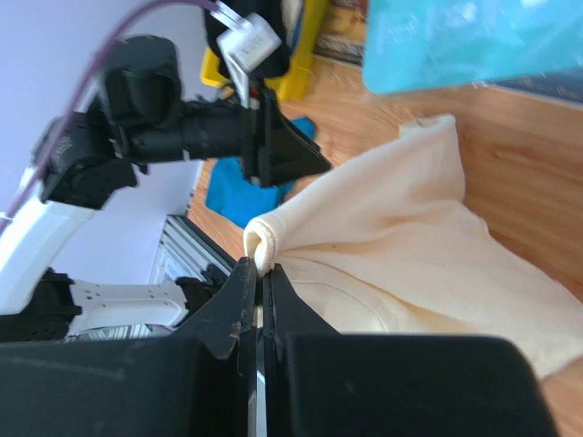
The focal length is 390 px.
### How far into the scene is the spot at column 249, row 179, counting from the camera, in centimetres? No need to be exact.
approx. 41 centimetres

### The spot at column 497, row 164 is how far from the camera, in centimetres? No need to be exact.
approx. 48 centimetres

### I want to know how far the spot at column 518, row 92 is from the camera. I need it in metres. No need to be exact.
approx. 0.47 metres

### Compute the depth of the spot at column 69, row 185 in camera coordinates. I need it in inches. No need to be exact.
approx. 13 inches

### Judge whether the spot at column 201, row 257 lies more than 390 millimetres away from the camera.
yes

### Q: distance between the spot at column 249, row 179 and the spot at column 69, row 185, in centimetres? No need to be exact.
approx. 17 centimetres

